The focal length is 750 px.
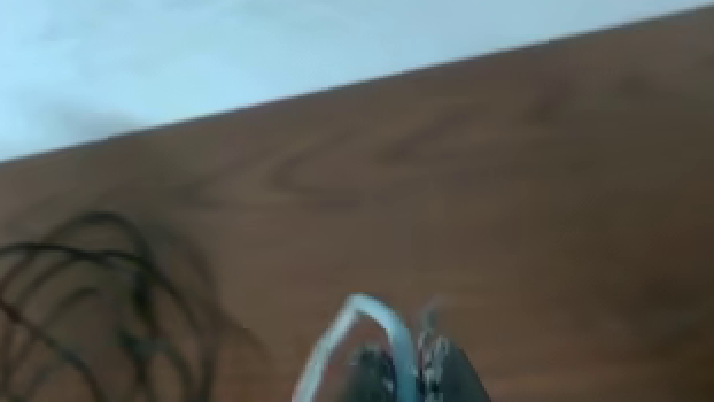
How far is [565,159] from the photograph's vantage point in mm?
617

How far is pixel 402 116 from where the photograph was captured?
706 millimetres

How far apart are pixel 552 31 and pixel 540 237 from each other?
0.229 metres

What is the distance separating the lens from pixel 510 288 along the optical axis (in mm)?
560

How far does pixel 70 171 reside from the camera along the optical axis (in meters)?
0.803

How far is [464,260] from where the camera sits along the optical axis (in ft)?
1.924

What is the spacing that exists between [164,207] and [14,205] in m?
0.185

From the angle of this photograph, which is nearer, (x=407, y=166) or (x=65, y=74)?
(x=407, y=166)

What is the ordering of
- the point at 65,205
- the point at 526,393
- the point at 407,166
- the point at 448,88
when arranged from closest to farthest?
the point at 526,393, the point at 407,166, the point at 448,88, the point at 65,205

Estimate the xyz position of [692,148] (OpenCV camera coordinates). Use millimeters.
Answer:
(270, -43, 585)

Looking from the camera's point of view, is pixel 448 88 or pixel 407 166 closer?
pixel 407 166

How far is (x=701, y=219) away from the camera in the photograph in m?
0.546

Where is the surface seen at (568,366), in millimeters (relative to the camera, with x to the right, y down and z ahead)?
(144, 112, 510)

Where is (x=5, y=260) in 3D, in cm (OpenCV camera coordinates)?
(-34.0, 5.7, 74.4)

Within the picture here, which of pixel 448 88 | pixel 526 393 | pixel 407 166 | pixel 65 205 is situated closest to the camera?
pixel 526 393

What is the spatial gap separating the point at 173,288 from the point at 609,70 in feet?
1.427

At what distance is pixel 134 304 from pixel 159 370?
78mm

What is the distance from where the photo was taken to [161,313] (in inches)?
25.39

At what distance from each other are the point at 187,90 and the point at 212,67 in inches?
1.67

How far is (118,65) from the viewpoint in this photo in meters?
0.742

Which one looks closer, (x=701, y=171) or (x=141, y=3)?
(x=701, y=171)

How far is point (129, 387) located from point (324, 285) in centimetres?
17.2

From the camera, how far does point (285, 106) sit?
764 millimetres
